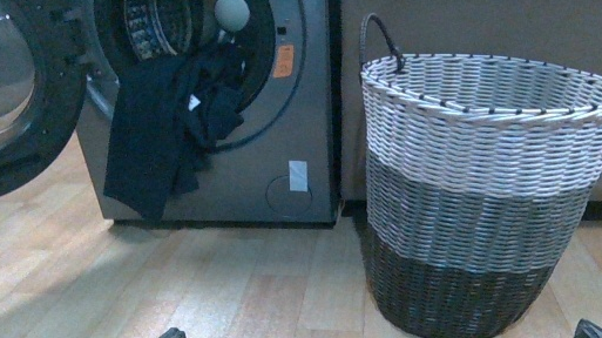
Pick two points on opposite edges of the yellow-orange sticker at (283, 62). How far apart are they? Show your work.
True size ~ 6.2 cm
Edge pixels: (282, 76), (286, 45)
Apparent size = sqrt((286 - 282)**2 + (76 - 45)**2) = 31 px
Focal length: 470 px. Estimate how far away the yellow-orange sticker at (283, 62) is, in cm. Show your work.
Depth = focal length * true size / apparent size = 470 * 6.2 / 31 = 94.0 cm
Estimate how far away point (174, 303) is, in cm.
93.3
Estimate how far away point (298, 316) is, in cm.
89.2
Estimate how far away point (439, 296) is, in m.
0.78
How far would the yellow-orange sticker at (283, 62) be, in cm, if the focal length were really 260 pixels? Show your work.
Depth = focal length * true size / apparent size = 260 * 6.2 / 31 = 52.0 cm
